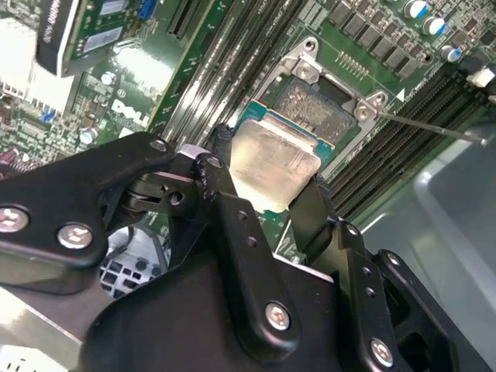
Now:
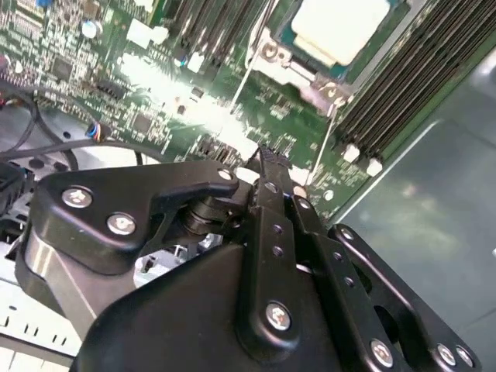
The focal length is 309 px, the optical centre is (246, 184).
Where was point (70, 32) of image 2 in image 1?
[69, 135]
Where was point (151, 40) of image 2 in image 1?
hidden
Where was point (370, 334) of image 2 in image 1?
on the gripper
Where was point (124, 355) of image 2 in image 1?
on the gripper
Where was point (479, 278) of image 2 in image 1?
hidden
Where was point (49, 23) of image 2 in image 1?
[51, 127]
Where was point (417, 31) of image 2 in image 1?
[367, 146]
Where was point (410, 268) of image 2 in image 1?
hidden
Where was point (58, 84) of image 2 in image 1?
hidden
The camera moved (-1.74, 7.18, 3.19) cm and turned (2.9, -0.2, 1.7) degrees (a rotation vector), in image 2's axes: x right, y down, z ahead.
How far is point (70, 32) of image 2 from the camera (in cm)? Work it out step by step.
In image 1: (69, 135)
Lens distortion: small
With the camera's turn undone = (69, 135) rotated by (-2.9, 0.2, -1.7) degrees = (70, 156)
Disparity in y = 156 - 32 = 124 px
Pixels from centre = 156 - 184 = -28 px
Depth = (focal length * move down - pixels from centre * move ahead) / disparity = (309 * 7.18 - (-28) * 3.19) / 124 = (2218.62 - (-89.32)) / 124 = 2307.94 / 124 = 18.6 cm
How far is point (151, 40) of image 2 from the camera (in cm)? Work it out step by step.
In image 1: hidden, so can't triangulate
Depth by eye: about 18.5 cm
